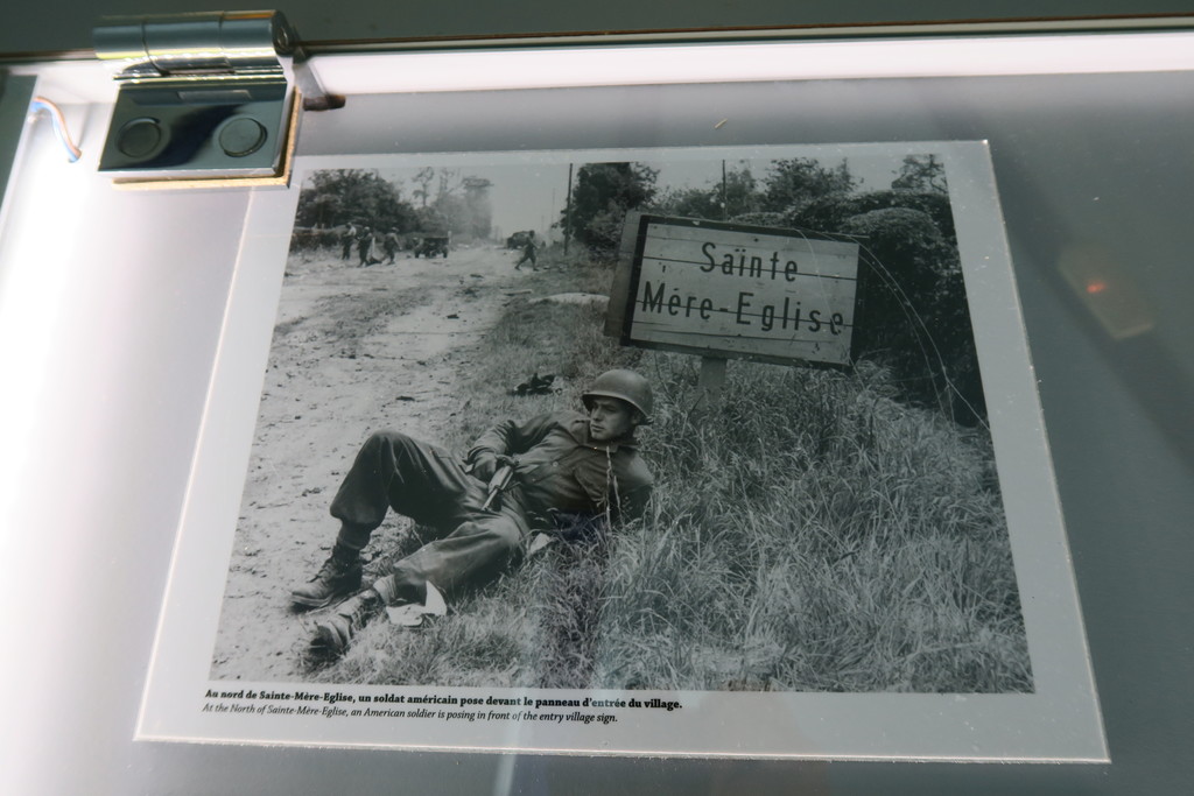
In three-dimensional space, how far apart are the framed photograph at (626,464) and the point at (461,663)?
About 8.2cm
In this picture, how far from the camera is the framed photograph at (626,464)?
About 34.8cm
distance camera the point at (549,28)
About 38.0cm
